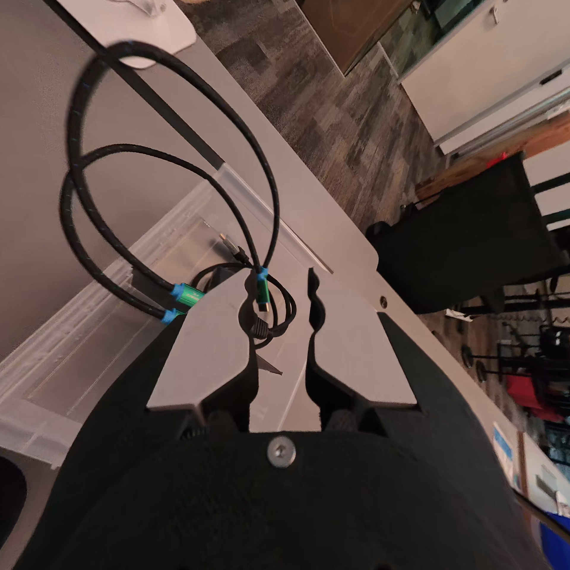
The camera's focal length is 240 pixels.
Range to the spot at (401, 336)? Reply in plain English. As far as I can tell, the spot at (401, 336) is 0.083 metres from the camera.
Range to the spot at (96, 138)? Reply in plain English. As far as I can tell, the spot at (96, 138) is 0.281 metres from the camera.
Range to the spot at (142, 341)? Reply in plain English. As far as I can tell, the spot at (142, 341) is 0.272 metres from the camera.
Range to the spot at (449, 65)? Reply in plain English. As far as I can tell, the spot at (449, 65) is 2.718 metres from the camera.
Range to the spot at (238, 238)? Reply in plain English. As far as I can tell, the spot at (238, 238) is 0.372 metres from the camera.
